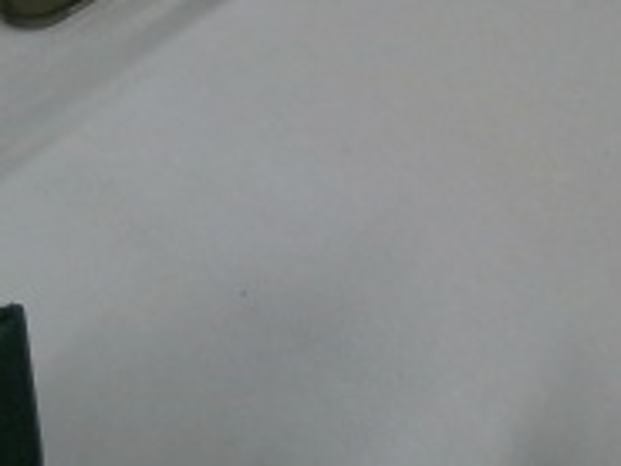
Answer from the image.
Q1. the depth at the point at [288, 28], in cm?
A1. Approximately 22.2 cm.

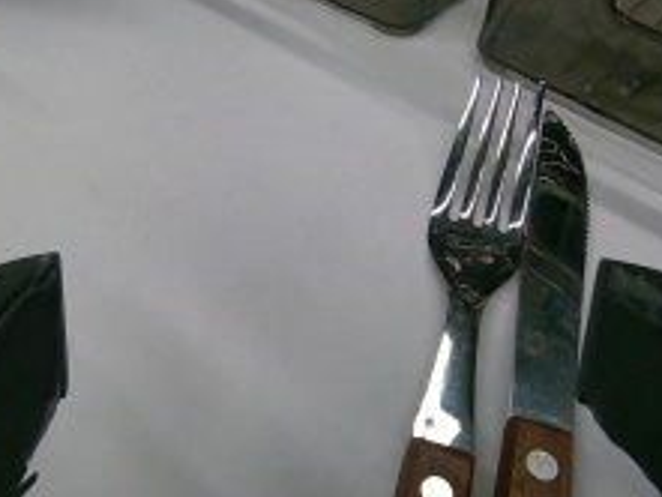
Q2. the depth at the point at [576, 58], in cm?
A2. Approximately 19.9 cm.

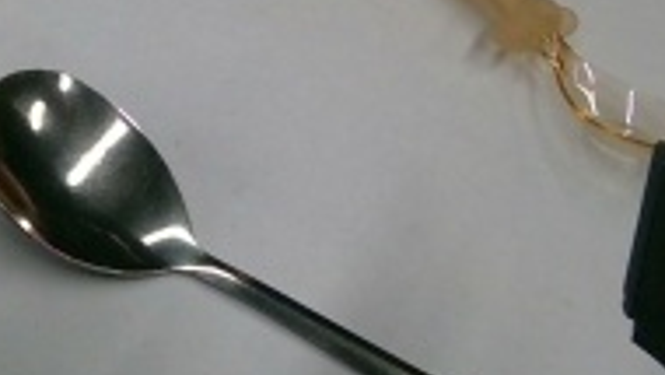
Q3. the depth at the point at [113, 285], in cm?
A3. Approximately 14.9 cm.

